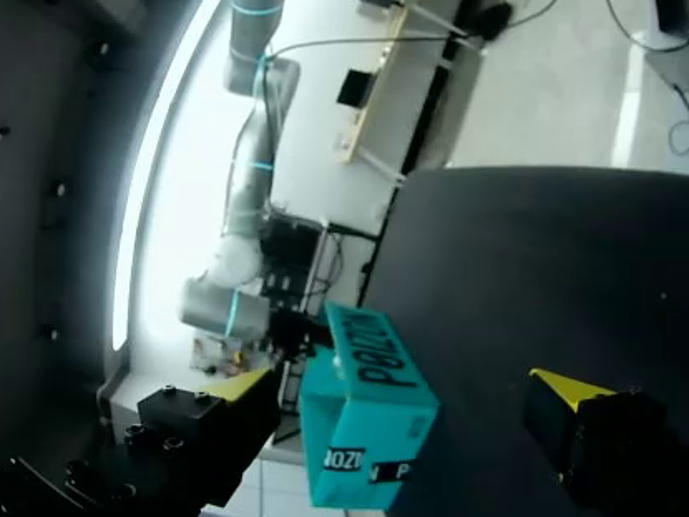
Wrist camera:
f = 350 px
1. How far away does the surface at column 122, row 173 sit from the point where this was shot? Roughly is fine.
Roughly 2.53 metres
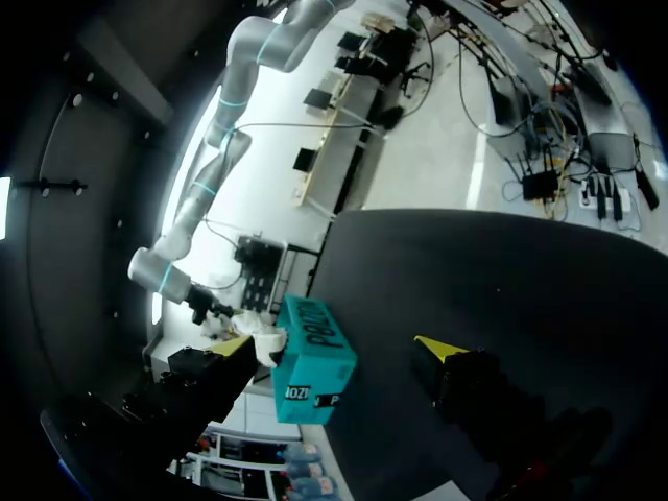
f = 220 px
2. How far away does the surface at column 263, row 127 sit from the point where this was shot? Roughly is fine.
Roughly 2.77 metres
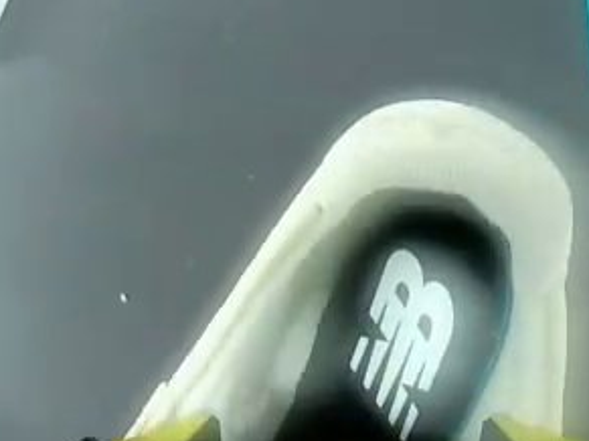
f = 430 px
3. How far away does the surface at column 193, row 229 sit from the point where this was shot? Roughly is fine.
Roughly 0.19 metres
